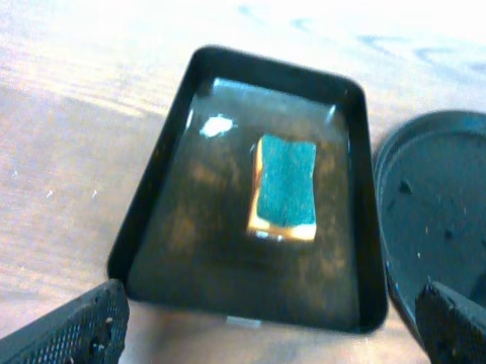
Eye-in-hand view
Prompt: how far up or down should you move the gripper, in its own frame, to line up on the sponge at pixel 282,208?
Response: 6.1 cm down

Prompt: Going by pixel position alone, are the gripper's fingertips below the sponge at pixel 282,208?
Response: yes

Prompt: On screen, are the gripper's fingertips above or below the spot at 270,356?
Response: above

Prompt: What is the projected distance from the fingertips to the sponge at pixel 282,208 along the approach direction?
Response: 15.4 cm

